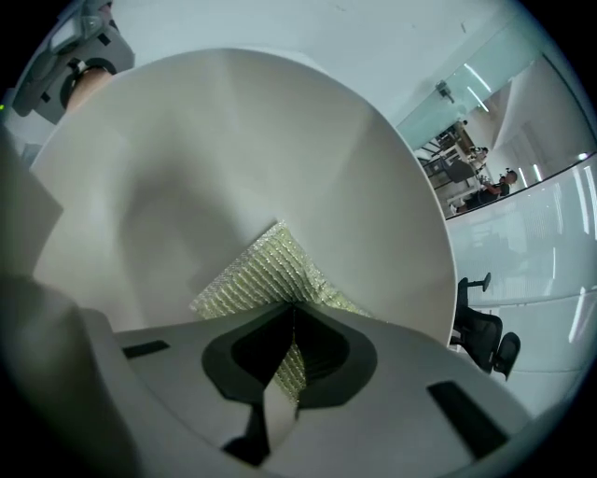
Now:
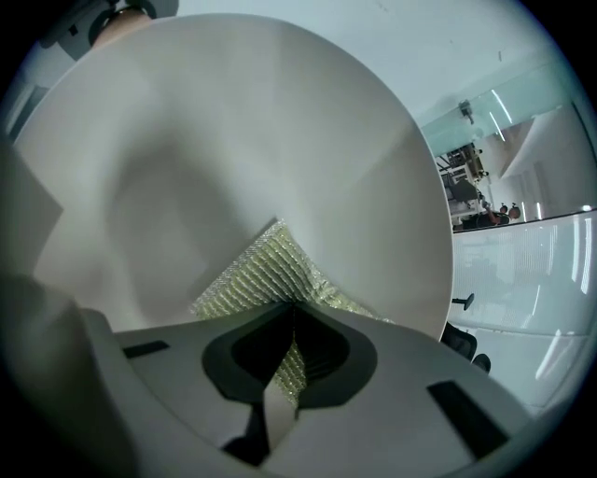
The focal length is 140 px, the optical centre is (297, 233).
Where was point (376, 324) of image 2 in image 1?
on the gripper
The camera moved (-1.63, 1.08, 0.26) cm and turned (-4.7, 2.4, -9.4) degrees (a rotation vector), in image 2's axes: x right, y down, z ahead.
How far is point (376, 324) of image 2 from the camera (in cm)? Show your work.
In image 1: it moves with the camera, so can't triangulate
Depth: about 6.2 cm
